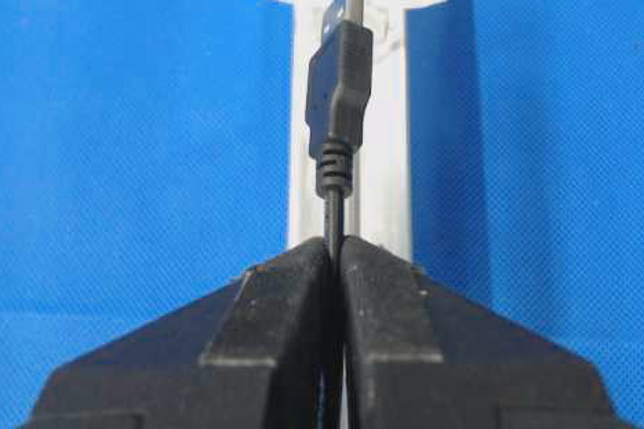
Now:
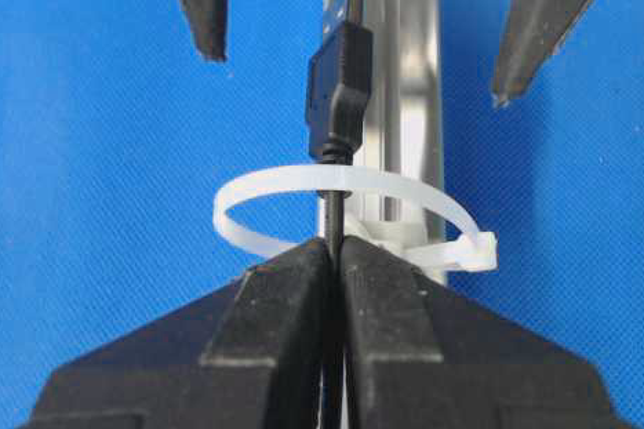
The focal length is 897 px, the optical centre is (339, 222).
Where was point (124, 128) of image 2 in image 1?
out of view
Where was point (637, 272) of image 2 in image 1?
[579, 37]
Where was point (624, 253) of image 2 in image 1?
[567, 22]
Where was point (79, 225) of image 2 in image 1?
[88, 9]
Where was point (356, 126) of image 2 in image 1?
on the gripper
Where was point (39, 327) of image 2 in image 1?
[55, 91]
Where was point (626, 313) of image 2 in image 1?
[569, 70]
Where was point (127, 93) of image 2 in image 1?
out of view
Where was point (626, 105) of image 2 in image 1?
out of view
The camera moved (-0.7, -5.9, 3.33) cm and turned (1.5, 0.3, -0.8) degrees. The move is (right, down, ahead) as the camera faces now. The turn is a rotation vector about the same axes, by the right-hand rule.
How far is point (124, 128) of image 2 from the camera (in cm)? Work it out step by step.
In image 1: out of view, so can't triangulate
Depth ≈ 24.9 cm
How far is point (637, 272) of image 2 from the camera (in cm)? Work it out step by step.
In image 1: (579, 37)
Lens distortion: small
With the camera's turn undone = (579, 37) rotated by (-1.5, -0.3, 0.8) degrees = (575, 65)
Shift in y = 65 - 272 = -207 px
Pixels from centre = 65 - 222 = -157 px
Depth = (focal length * move down - pixels from centre * move ahead) / shift = (897 * (-5.9) - (-157) * 3.33) / (-207) = (-5292.3 - (-522.81)) / (-207) = -4769.49 / (-207) = 23.0 cm
